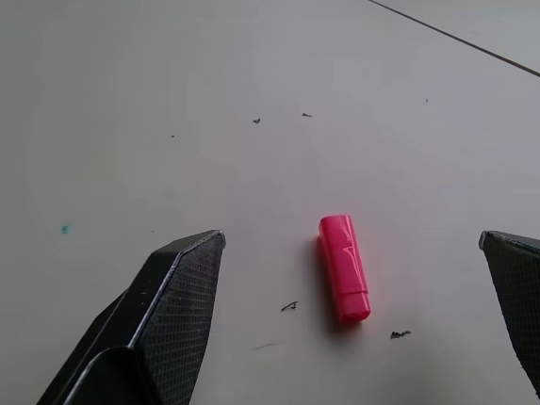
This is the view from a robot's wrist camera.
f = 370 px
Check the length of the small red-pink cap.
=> 3.2cm
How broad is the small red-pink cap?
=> 1.1cm
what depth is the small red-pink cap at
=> 10.7cm
